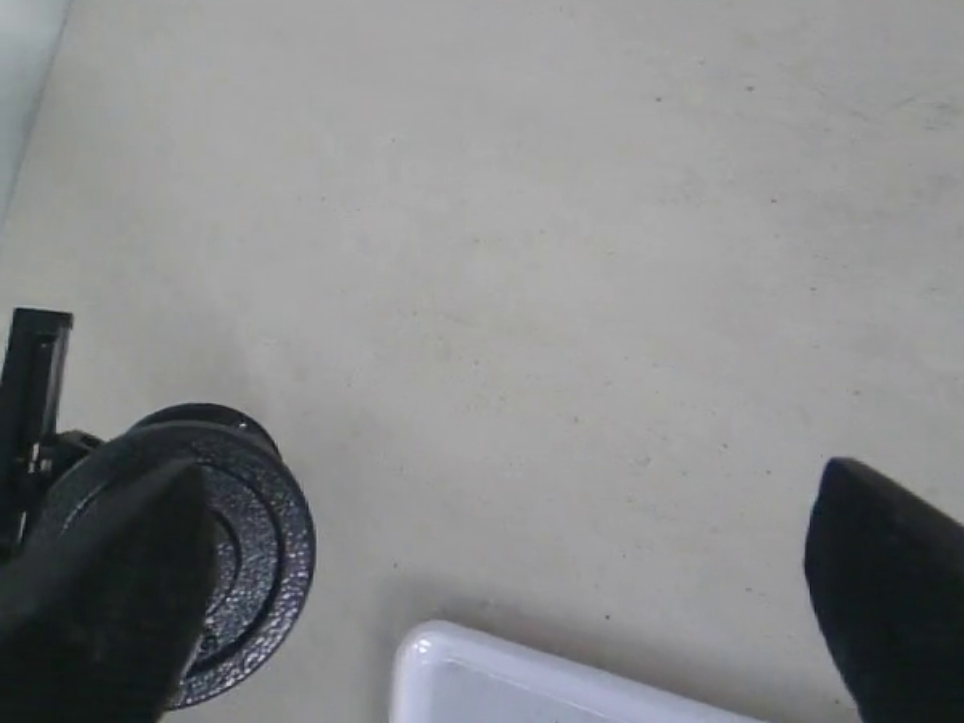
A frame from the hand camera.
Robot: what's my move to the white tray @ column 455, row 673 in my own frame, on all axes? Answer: 2.4 cm to the left / 22.1 cm down / 18.8 cm forward
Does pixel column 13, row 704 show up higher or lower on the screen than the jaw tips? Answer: lower
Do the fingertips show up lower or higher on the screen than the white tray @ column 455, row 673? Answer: higher
